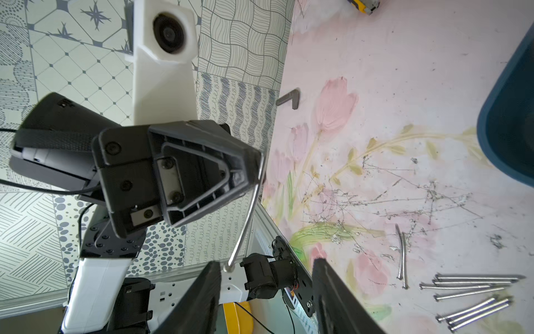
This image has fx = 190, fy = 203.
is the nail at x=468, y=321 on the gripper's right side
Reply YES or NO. YES
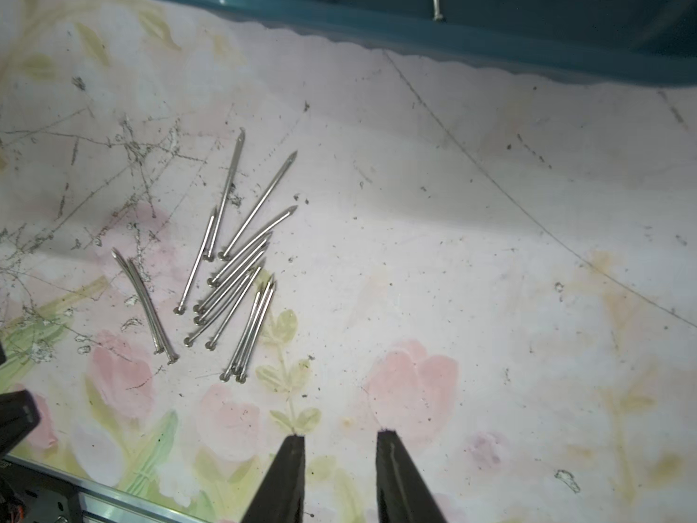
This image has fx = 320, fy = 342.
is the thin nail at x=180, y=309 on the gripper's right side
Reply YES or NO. NO
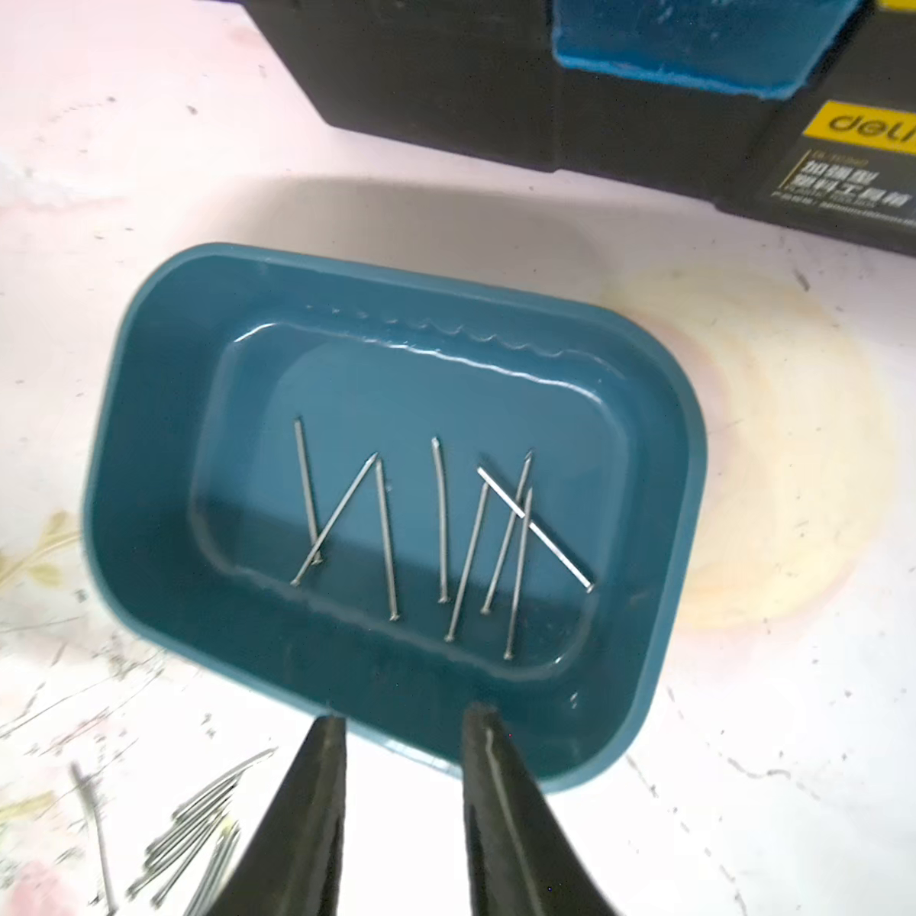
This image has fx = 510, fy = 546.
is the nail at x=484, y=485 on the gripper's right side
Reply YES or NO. YES
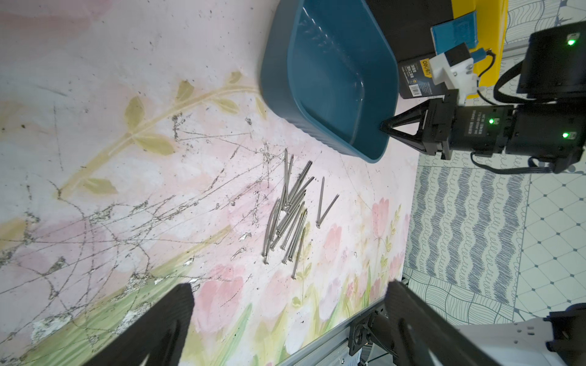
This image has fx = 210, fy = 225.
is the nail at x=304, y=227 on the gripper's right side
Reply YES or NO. YES
